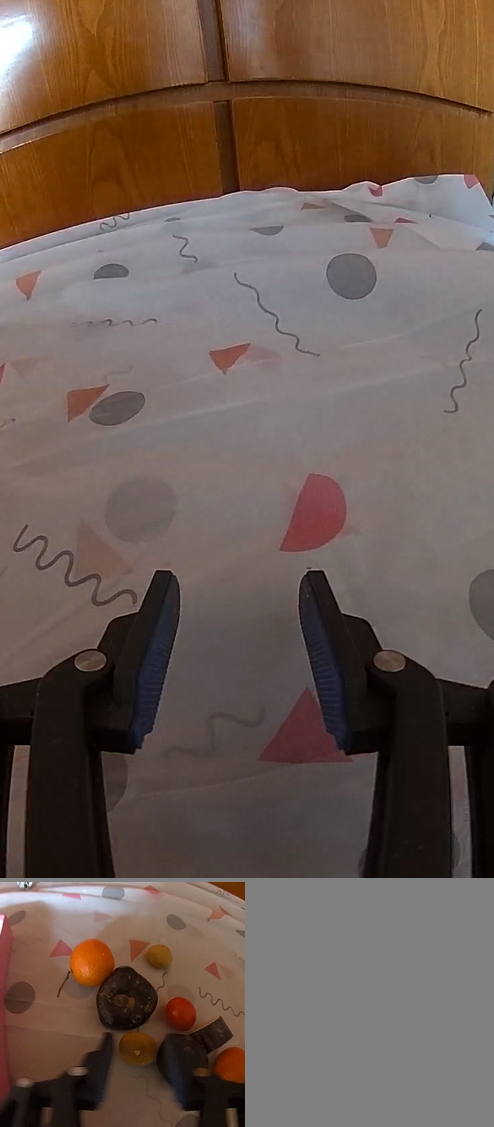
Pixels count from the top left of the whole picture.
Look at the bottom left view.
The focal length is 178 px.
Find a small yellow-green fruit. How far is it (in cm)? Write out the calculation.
Pixel: (159, 956)
Opposite edges: (146, 956), (172, 956)
Apparent size = 172 - 146 = 26 px
Physical size ≈ 2.8 cm
Distance = focal length × physical size / apparent size = 178 × 2.8 / 26 = 19.2 cm
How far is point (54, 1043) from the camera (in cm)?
12.4
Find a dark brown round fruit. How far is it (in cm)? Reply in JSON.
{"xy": [126, 1002], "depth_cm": 13.4}
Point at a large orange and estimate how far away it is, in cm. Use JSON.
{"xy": [92, 961], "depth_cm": 13.4}
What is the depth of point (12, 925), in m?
0.166
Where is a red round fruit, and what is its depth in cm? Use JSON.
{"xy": [180, 1014], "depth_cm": 14.6}
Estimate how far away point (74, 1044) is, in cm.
12.9
